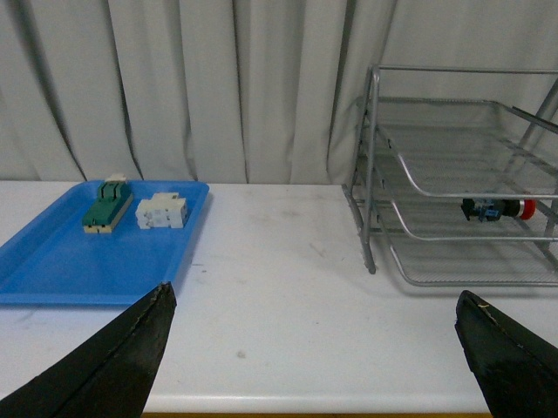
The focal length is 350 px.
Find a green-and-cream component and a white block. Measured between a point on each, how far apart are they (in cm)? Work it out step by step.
Green-and-cream component: pixel (107, 206), depth ~ 61.1 cm
White block: pixel (163, 212), depth ~ 59.1 cm
Offset in the image plane ~ 10.6 cm
Depth offset = 61.1 - 59.1 = 2.0 cm
Distance = sqrt(offset in the image plane**2 + depth offset**2) = sqrt(10.6**2 + 2.0**2) = 10.8 cm
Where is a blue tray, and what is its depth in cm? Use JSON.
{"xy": [52, 262], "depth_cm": 52.3}
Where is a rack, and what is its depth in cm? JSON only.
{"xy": [374, 174], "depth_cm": 52.6}
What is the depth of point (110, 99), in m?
0.641
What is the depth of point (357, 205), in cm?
66.1
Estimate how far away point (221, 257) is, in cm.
54.2
